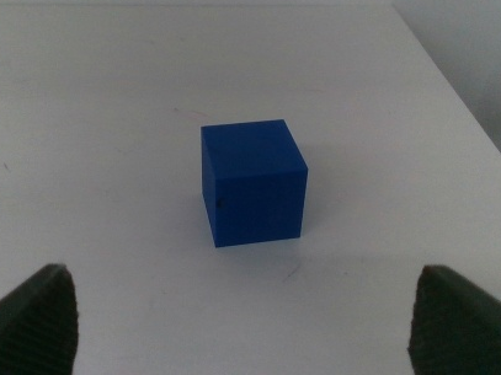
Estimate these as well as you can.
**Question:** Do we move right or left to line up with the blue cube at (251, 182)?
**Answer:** right

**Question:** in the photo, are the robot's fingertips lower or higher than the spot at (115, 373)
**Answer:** higher

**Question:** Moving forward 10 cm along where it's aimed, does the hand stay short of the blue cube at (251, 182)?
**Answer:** yes

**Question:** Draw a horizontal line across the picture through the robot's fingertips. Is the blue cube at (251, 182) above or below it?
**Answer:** above

